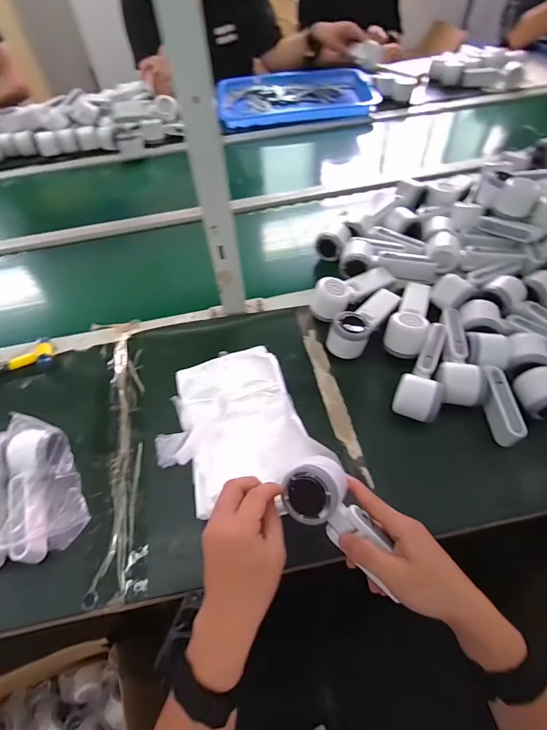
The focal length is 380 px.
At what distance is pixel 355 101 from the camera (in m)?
1.191

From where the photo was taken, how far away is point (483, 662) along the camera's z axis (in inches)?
12.80

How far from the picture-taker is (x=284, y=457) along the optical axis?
41.4cm

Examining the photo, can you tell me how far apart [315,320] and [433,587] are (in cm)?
42.0

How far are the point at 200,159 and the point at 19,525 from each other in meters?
0.481

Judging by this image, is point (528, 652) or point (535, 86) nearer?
point (528, 652)

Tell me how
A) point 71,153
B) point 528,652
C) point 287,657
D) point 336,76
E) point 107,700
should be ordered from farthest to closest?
point 336,76, point 71,153, point 107,700, point 287,657, point 528,652

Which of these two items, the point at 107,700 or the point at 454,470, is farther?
the point at 107,700

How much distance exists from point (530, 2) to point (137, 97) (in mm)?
1361

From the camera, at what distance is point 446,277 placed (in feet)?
2.085

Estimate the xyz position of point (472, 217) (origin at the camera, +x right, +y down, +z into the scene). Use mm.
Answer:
(381, -281, 747)

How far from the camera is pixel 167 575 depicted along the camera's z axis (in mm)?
438

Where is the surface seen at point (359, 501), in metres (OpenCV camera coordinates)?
(0.088, 0.141, 0.389)

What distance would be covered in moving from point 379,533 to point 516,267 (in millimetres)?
539

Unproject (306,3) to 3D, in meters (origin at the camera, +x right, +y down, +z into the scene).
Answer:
(0.127, -1.420, 1.531)

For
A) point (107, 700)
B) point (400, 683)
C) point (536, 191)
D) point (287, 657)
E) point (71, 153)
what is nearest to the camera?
point (400, 683)

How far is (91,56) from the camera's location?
6.410 ft

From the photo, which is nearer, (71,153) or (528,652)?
(528,652)

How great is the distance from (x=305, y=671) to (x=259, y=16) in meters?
1.894

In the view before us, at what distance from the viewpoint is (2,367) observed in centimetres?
61.9

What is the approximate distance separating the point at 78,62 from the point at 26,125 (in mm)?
1319

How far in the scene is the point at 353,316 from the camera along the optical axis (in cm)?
59.8

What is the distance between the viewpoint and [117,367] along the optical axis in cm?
62.0
